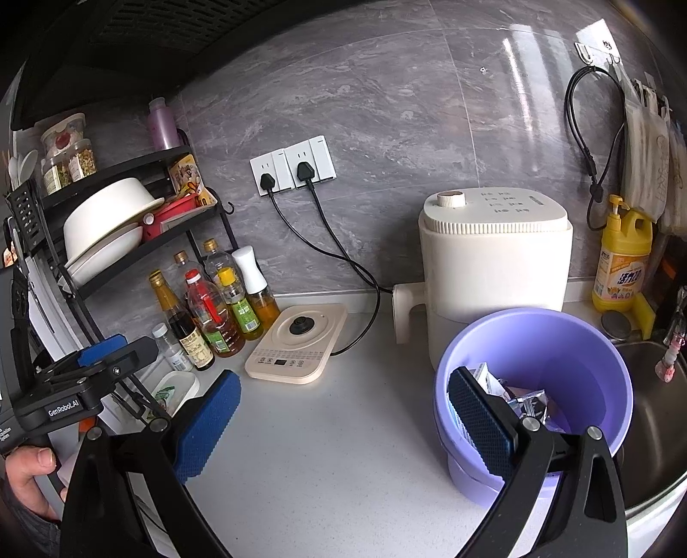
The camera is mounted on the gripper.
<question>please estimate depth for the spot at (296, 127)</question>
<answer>42.6 cm</answer>
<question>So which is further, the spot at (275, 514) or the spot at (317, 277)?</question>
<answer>The spot at (317, 277)</answer>
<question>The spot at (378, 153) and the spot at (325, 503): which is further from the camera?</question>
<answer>The spot at (378, 153)</answer>
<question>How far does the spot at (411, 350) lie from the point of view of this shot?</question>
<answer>46.2 cm</answer>
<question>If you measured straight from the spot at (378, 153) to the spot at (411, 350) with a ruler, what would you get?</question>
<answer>36.1 cm</answer>
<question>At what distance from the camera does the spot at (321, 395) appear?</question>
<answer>42.2 cm</answer>
